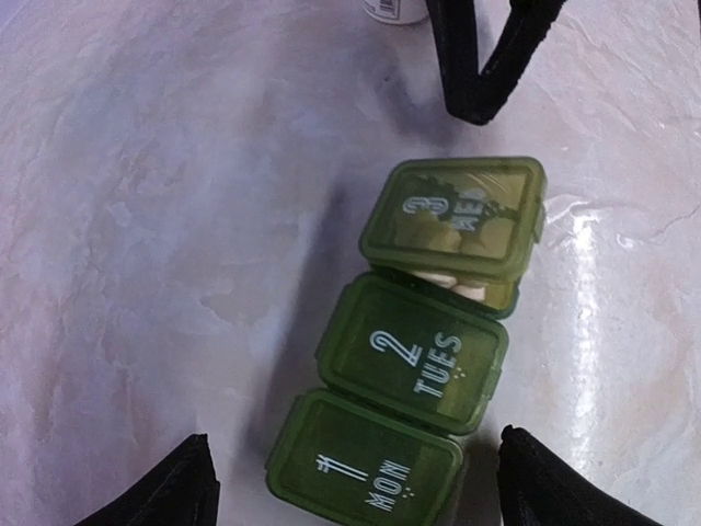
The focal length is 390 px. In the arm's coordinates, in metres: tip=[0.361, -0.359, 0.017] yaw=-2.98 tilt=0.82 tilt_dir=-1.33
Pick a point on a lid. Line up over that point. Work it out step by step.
Lid: at (348, 465)
Going straight down, the gripper lands at: (356, 455)
Offset right in the image ≈ 0.000 m
Offset up in the image ≈ 0.000 m
Image right, in the arm's axes = (cos(yaw), sin(yaw)) = (cos(-2.98), sin(-2.98)) = (-0.987, -0.161)
Image up, in the arm's axes = (-sin(yaw), cos(yaw)) = (0.161, -0.987)
Move = offset right × image right + offset up × image up = 0.000 × (-0.987, -0.161) + 0.000 × (0.161, -0.987) = (0.000, 0.000) m
New position = tip + move = (0.361, -0.359) + (0.000, 0.000) = (0.361, -0.359) m
Distance to move = √(0.000² + 0.000²) = 0.000 m
Already lined up (within 0.02 m)? 0.000 < 0.02, so yes
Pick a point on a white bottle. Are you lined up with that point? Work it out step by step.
White bottle: at (388, 15)
Going straight down, the gripper lands at: (356, 455)
Offset right in the image ≈ 0.020 m
Offset up in the image ≈ 0.171 m
Image right, in the arm's axes = (cos(yaw), sin(yaw)) = (cos(-2.98), sin(-2.98)) = (-0.987, -0.161)
Image up, in the arm's axes = (-sin(yaw), cos(yaw)) = (0.161, -0.987)
Move = offset right × image right + offset up × image up = 0.020 × (-0.987, -0.161) + 0.171 × (0.161, -0.987) = (0.008, -0.172) m
New position = tip + move = (0.361, -0.359) + (0.008, -0.172) = (0.369, -0.531) m
Distance to move = √(0.008² + (-0.172)²) = 0.172 m
Lined up (within 0.02 m)? 0.172 ≥ 0.02, so no
